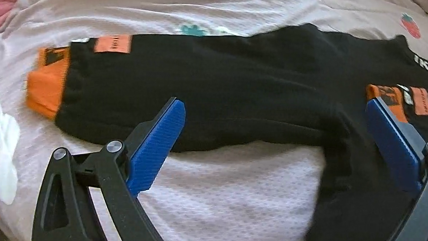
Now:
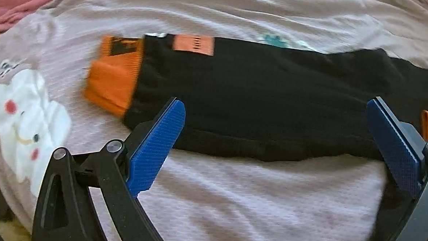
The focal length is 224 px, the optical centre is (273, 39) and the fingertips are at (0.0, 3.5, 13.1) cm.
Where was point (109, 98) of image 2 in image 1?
[44, 104]
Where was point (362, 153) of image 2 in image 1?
[284, 138]
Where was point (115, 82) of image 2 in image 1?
[48, 89]
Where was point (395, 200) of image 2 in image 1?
[332, 191]
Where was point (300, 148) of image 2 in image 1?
[212, 136]
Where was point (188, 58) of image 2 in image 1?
[107, 58]
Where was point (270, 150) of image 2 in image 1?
[181, 140]
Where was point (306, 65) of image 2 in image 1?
[223, 50]
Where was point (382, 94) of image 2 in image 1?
[313, 73]
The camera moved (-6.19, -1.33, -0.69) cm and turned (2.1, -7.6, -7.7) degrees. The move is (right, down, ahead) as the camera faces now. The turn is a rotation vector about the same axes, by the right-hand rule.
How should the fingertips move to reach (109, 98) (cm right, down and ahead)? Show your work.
In image 1: (44, 104)
Lens distortion: too large to triangulate
Depth ≈ 14.6 cm
Right of the camera ≈ -13.8 cm
Down from the camera ≈ 5.0 cm
From the fingertips = (right, down, depth) - fingertips = (-13.8, 5.0, 14.6) - (0.0, 3.5, 13.1) = (-13.8, 1.5, 1.5) cm
Is that point where the fingertips would close? no
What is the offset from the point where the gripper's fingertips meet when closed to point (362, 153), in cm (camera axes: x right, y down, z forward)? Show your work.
In image 1: (284, 138)
Lens distortion: too large to triangulate
Depth ≈ 17.7 cm
Right of the camera ≈ 8.3 cm
Down from the camera ≈ 10.6 cm
From the fingertips = (right, down, depth) - fingertips = (8.3, 10.6, 17.7) - (0.0, 3.5, 13.1) = (8.3, 7.1, 4.6) cm
Is that point where the fingertips would close? no
